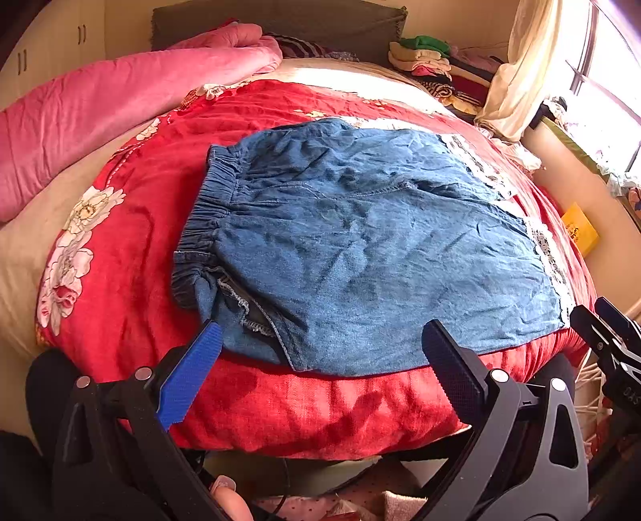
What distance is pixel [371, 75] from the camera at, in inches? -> 38.7 in
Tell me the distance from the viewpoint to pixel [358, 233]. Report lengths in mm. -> 223 mm
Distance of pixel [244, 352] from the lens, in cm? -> 15.4 cm
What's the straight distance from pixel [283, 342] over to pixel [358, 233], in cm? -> 11.9 cm
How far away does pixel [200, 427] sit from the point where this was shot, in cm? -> 13.6 cm
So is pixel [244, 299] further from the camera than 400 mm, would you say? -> Nope
